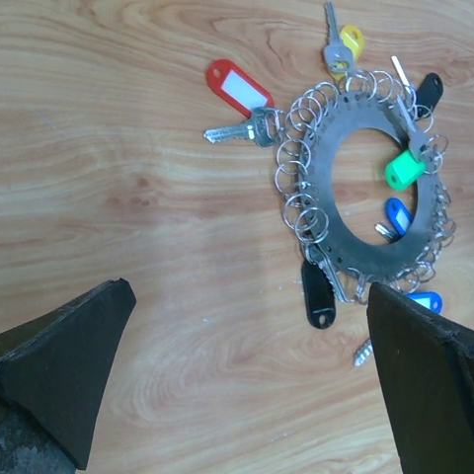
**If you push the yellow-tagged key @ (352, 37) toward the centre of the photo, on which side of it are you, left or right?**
Right

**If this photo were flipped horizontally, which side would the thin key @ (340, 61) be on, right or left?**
Left

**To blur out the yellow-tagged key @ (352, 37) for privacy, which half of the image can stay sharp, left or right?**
Left

